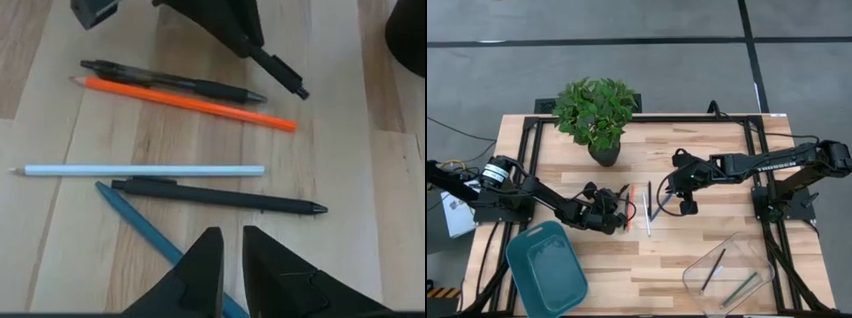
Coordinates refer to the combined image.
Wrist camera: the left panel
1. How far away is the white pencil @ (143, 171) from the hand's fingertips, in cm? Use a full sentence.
The white pencil @ (143, 171) is located 14.2 cm from the end effector's fingertips.
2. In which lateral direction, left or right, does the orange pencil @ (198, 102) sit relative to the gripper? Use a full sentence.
To reach the orange pencil @ (198, 102), the hand has to go left.
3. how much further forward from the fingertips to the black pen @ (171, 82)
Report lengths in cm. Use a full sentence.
In the gripper's forward direction, the gap from the tips to the black pen @ (171, 82) measures 18.0 cm.
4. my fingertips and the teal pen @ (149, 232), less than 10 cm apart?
no
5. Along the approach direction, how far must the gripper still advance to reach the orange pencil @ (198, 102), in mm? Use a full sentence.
The fingertips would draw even with the orange pencil @ (198, 102) after a forward move of 170 mm.
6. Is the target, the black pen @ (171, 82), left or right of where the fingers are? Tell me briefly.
The black pen @ (171, 82) is positioned to the gripper's left.
